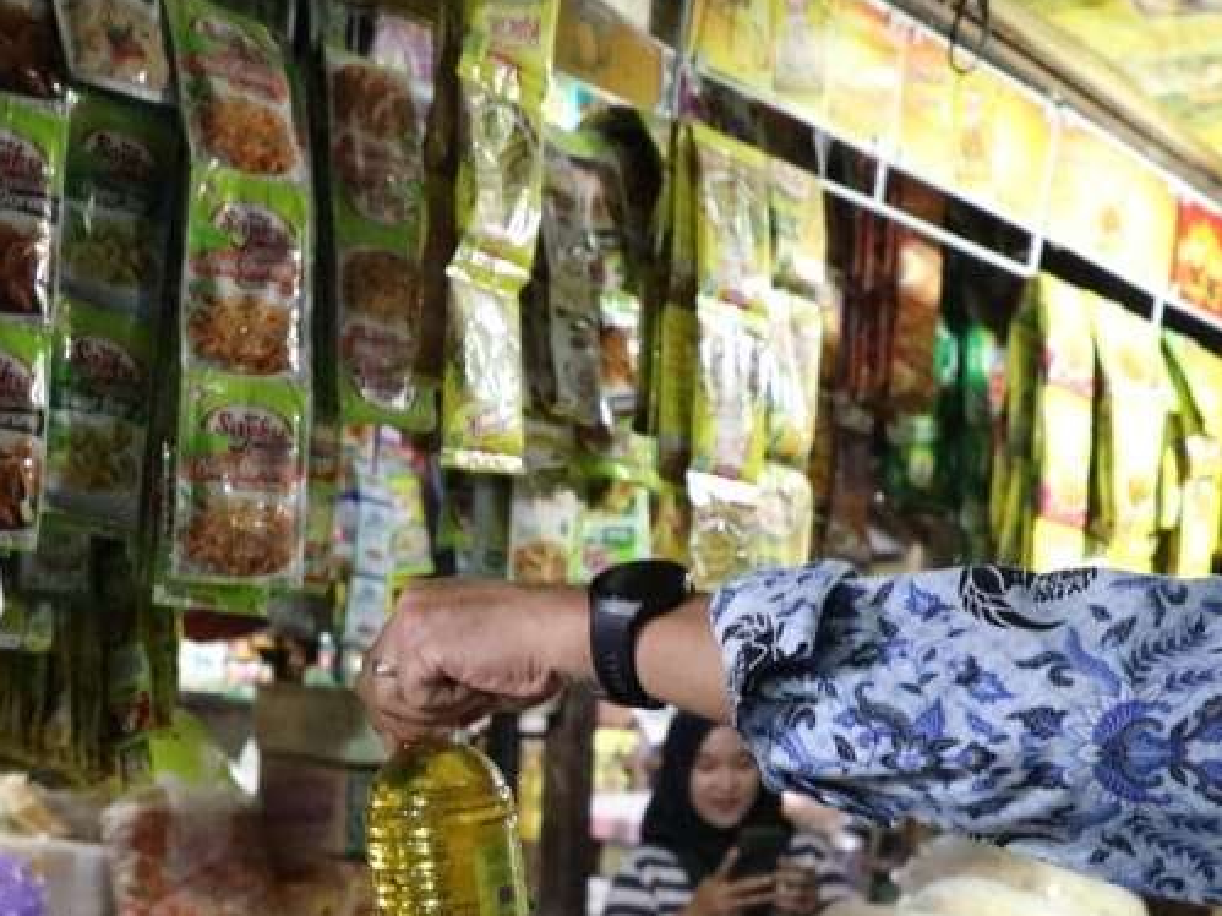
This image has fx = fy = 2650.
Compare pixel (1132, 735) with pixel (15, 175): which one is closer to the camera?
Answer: Pixel (1132, 735)
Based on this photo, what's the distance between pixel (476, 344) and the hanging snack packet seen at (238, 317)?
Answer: 28 cm
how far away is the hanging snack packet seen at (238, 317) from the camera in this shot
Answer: 179 cm
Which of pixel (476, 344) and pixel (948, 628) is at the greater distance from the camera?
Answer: Pixel (476, 344)
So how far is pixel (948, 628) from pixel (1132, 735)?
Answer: 10 cm
